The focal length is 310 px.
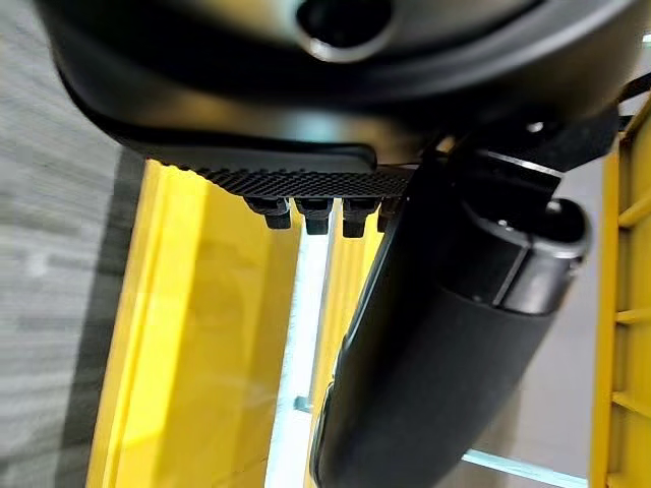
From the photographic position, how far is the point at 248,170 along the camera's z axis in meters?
0.074

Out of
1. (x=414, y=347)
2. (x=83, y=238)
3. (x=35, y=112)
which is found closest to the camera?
(x=414, y=347)

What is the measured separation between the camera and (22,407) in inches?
20.82

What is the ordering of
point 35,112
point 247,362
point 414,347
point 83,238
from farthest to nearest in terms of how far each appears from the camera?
point 247,362, point 83,238, point 35,112, point 414,347

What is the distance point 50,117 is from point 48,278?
0.277 meters

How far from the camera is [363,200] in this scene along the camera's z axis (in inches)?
5.21

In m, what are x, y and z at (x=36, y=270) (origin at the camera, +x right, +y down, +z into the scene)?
(-0.524, 0.022, 0.527)

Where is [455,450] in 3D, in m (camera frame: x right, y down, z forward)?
(0.032, 0.053, 0.086)

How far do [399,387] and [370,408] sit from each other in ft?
0.040

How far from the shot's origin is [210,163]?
70mm

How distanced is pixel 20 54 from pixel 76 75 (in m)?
0.691

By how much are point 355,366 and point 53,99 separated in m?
0.723

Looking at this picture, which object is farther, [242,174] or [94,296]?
[94,296]

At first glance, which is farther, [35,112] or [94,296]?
[94,296]

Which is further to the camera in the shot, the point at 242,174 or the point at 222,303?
the point at 222,303

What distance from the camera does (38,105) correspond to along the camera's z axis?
502 millimetres

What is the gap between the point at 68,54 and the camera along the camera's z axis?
0.153 ft

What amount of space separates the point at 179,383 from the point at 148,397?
60 mm

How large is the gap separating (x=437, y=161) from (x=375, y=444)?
78 mm

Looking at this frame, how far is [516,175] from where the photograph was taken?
0.058 metres

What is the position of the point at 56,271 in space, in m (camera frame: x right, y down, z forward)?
(-0.512, 0.025, 0.554)

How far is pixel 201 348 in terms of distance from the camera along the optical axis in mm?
617

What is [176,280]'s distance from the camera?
55.0 centimetres
